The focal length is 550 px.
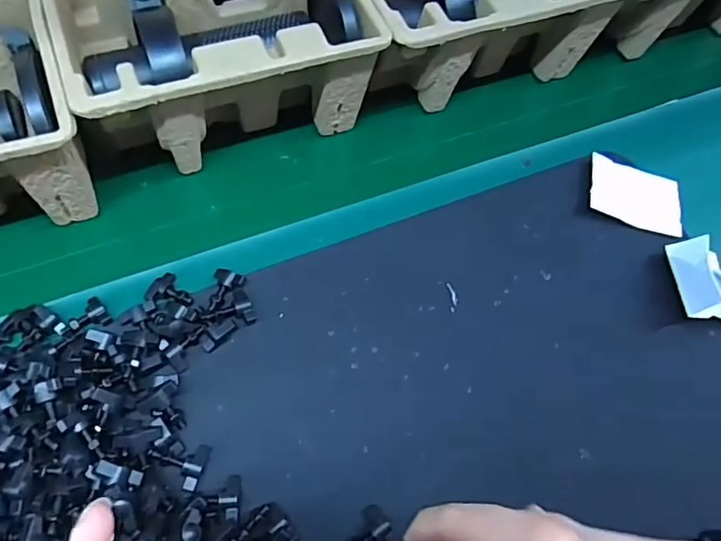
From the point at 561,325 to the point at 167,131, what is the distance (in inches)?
12.68

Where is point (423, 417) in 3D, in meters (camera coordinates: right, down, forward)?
(0.042, 0.099, 0.380)

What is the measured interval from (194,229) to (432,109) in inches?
9.38

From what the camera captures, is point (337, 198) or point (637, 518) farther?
point (337, 198)

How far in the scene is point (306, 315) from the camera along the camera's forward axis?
39.4 cm

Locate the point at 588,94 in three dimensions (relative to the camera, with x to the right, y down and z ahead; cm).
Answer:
(23.7, -18.6, 58.8)

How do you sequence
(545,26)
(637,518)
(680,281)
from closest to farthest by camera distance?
(637,518)
(680,281)
(545,26)

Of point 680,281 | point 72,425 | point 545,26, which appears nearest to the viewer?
point 72,425

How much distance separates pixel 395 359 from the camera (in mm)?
390

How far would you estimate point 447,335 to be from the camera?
0.40 meters

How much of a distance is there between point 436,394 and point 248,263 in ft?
0.54

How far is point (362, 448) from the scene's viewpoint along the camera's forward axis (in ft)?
1.20

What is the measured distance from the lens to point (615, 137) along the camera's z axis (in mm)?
505

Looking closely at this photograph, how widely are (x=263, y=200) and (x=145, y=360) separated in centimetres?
17.3

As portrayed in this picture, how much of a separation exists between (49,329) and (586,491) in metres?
0.37

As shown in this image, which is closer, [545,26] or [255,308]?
[255,308]

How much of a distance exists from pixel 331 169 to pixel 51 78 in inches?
9.33

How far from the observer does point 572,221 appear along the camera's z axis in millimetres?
456

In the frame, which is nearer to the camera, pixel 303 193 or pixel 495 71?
pixel 303 193

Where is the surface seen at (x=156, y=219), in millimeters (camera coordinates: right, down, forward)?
(-166, -41, 432)

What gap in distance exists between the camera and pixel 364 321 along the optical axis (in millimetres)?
397

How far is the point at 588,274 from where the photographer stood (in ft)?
1.43

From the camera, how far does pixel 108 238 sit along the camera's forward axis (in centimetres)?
41.6
